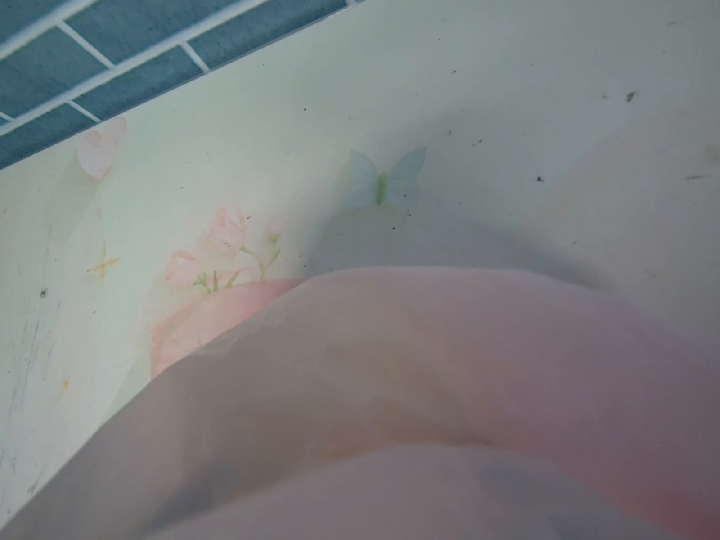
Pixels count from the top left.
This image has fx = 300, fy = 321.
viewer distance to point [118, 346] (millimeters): 183
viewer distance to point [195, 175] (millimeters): 198
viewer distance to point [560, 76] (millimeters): 145
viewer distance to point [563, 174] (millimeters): 134
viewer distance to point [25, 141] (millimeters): 289
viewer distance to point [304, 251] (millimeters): 161
